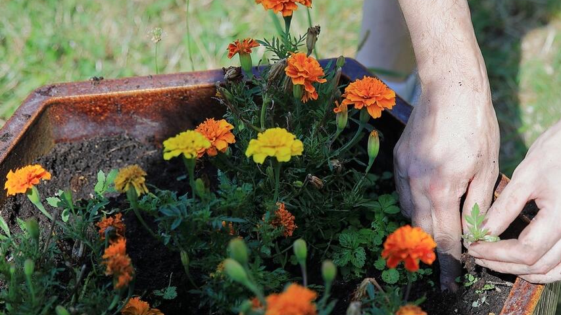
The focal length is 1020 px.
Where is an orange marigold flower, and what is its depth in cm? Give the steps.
Location: (369, 95)
Edge pixels: (345, 90), (394, 101)
Apparent span = √((394 − 345)² + (101 − 90)²) = 50 px
Actual span ≈ 4.8 cm
Depth = focal length × actual span / apparent span = 1020 × 4.8 / 50 = 97.9 cm
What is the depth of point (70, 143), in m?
1.148
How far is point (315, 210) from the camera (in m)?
1.021
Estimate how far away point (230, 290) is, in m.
0.925
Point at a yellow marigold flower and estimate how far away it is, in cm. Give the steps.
Location: (274, 146)
Edge pixels: (246, 148), (302, 143)
Apparent span = √((302 − 246)² + (148 − 143)²) = 56 px
Actual span ≈ 4.9 cm
Depth = focal length × actual span / apparent span = 1020 × 4.9 / 56 = 89.2 cm
